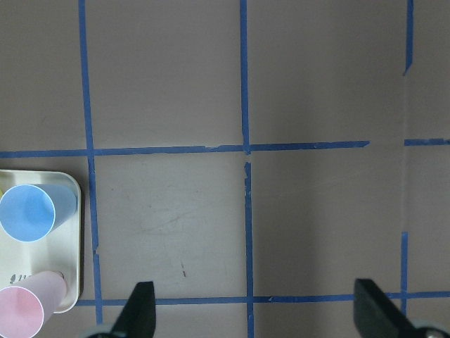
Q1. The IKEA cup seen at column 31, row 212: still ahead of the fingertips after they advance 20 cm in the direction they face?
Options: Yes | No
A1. Yes

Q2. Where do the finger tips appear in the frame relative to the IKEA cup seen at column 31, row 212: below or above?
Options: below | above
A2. below

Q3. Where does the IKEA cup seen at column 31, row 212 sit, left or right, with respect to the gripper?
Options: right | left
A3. left

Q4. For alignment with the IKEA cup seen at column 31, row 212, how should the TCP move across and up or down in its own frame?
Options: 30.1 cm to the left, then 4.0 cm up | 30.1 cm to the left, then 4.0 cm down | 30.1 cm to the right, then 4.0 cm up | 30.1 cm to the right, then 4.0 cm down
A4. 30.1 cm to the left, then 4.0 cm down

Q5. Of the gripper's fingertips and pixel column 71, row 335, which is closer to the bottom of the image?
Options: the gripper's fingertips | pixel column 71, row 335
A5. pixel column 71, row 335

